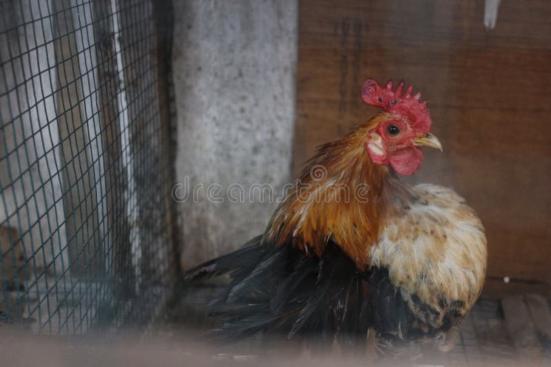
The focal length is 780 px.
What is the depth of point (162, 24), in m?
0.753
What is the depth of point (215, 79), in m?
0.772
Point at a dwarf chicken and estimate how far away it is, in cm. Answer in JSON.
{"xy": [359, 242], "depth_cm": 63.2}
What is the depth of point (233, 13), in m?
0.730
